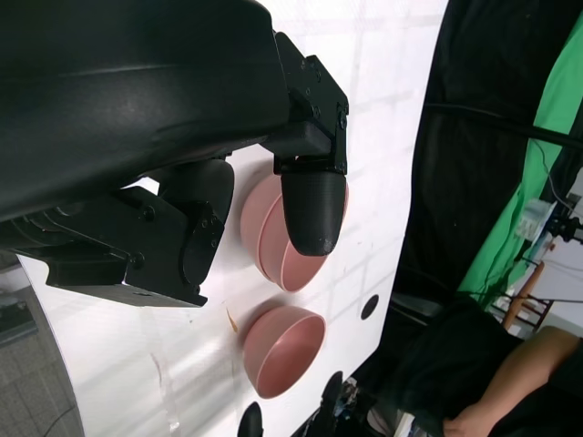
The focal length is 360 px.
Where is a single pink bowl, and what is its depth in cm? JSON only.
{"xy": [284, 351], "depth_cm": 49.8}
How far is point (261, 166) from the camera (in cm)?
35.4
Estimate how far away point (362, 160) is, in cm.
48.4
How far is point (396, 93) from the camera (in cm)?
47.9
